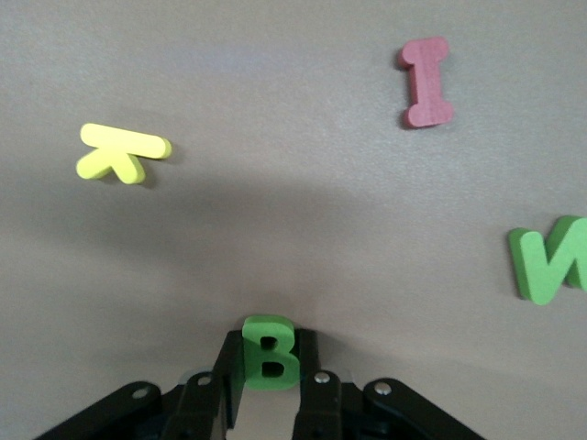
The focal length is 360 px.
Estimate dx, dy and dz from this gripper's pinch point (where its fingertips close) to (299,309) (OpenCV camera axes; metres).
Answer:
(0.013, -0.022, -0.010)

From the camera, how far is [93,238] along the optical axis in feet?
0.496

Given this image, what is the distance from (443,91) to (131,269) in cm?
14.9

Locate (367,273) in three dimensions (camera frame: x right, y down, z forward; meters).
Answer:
(0.031, 0.022, 0.151)

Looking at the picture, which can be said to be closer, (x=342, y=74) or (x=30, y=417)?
(x=342, y=74)

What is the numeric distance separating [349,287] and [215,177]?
7.3cm

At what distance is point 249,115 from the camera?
0.471 ft

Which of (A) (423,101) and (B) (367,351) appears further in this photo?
(B) (367,351)

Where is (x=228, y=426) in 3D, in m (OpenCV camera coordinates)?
(-0.024, 0.073, 0.125)

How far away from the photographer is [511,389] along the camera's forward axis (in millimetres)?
157

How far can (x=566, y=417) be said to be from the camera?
15.8 centimetres

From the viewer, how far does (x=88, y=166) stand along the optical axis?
139mm

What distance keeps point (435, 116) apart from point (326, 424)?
0.112 meters

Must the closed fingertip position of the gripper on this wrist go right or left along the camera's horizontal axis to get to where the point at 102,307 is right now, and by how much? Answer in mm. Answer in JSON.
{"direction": "left", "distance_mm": 74}

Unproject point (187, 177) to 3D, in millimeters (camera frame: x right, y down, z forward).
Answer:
(-45, -18, 147)

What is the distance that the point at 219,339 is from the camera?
6.15 inches

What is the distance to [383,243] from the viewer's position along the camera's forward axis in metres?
0.149

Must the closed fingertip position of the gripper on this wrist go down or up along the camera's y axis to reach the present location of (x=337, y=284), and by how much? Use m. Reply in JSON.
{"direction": "up", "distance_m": 0.033}

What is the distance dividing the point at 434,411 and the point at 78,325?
147 mm

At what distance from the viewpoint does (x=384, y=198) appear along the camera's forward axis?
0.482ft

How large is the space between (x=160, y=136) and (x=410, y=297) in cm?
12.5

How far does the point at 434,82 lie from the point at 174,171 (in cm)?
10.8

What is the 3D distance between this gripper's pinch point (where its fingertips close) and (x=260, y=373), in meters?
0.017

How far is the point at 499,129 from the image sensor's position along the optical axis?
14.2cm
